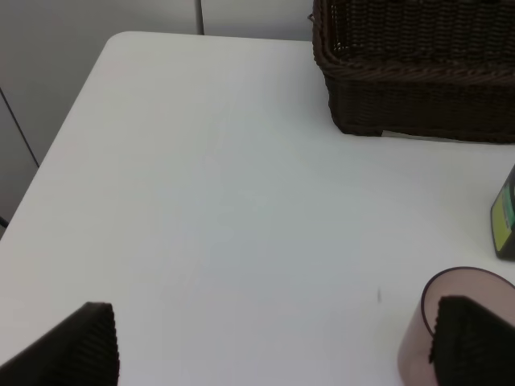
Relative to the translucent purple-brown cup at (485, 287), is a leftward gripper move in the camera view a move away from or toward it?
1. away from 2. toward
1
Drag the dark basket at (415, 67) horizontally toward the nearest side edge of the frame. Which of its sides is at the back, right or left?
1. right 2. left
2
